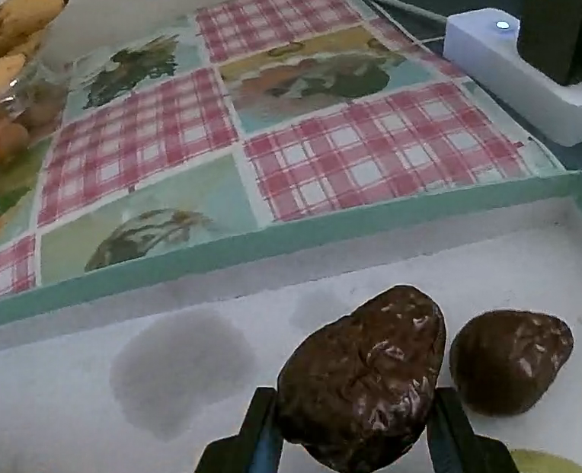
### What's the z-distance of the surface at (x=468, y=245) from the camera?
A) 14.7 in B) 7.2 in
B) 7.2 in

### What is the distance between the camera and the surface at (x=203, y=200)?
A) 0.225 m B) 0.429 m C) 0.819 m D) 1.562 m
A) 0.225 m

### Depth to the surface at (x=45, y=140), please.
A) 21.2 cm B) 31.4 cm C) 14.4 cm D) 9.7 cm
B) 31.4 cm

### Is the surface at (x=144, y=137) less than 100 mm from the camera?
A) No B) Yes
A) No

